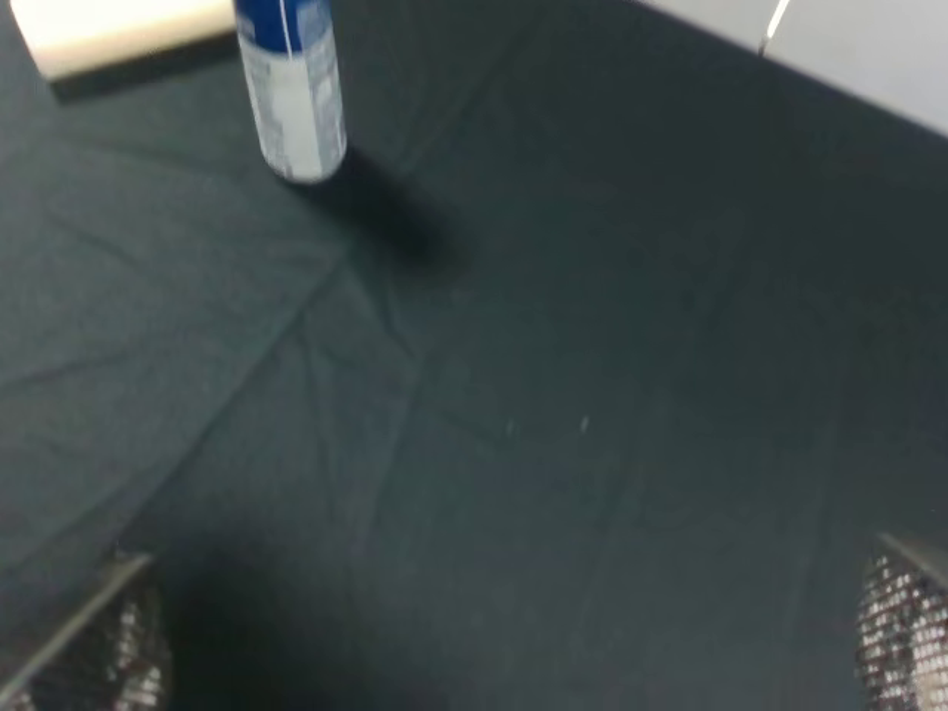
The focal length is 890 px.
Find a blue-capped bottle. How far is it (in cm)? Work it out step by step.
Location: (291, 91)
Opposite edges: (250, 95), (339, 83)
Apparent size = √((339 − 250)² + (95 − 83)²) = 90 px
Physical size ≈ 5.1 cm
Distance = focal length × physical size / apparent size = 890 × 5.1 / 90 = 50.4 cm
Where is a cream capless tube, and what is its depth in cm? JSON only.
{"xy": [113, 28], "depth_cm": 53.9}
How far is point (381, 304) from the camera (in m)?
0.520
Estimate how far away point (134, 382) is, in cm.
48.2
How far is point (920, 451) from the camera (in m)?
0.502
